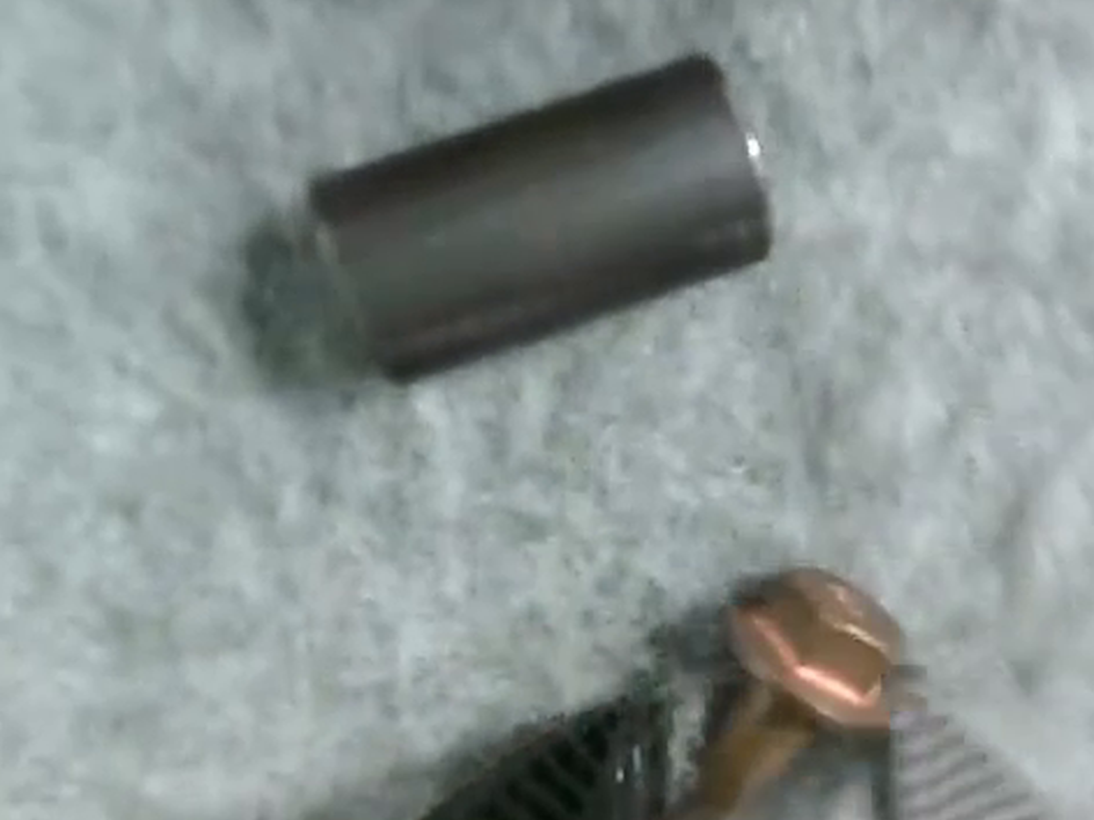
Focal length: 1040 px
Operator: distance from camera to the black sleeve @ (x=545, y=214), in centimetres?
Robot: Roughly 8.6 cm.
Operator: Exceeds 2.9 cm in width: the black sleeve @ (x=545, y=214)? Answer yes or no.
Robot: No.
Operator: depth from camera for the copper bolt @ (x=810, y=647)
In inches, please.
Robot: Roughly 4.2 in.
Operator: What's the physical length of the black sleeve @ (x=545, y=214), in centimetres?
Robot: Roughly 3.5 cm.
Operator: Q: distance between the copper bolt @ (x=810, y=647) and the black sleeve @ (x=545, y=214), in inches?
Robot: Roughly 1.9 in.
